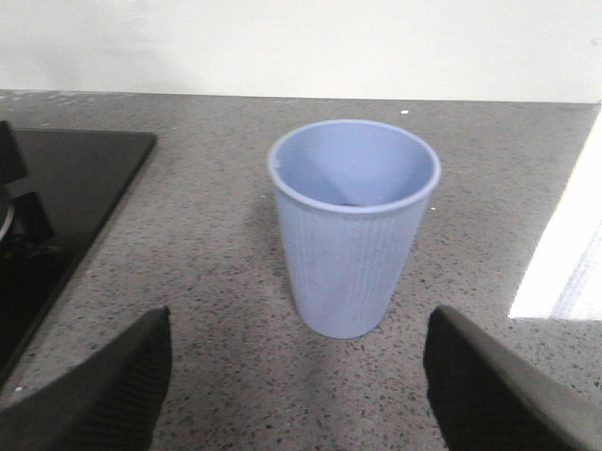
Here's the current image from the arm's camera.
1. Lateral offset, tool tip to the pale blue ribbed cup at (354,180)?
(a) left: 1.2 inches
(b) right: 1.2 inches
b
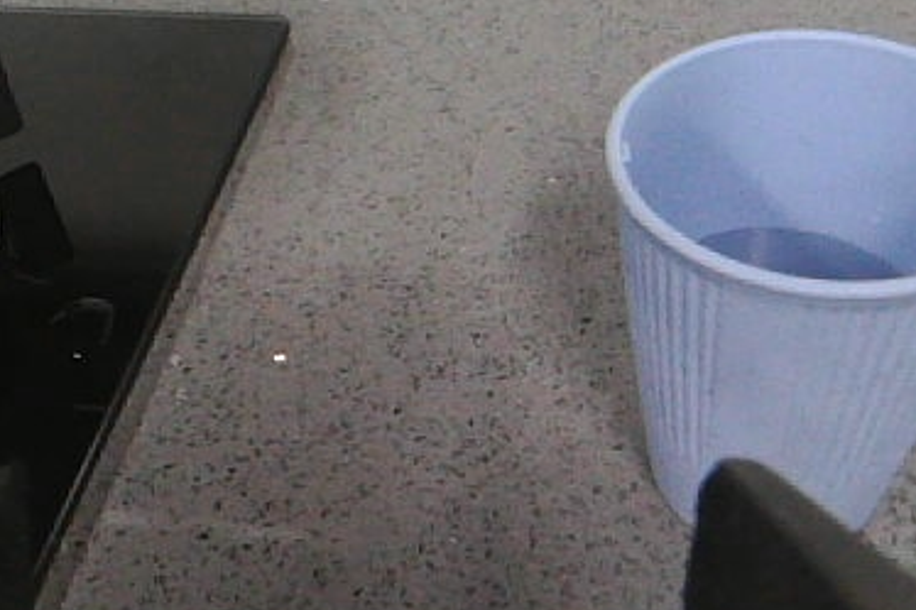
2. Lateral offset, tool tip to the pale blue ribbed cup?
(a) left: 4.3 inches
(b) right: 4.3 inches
b
